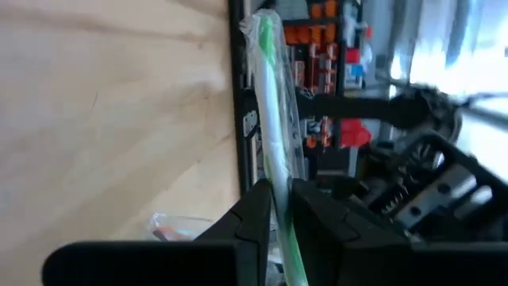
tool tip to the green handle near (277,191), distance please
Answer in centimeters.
0.8 cm in a straight line.
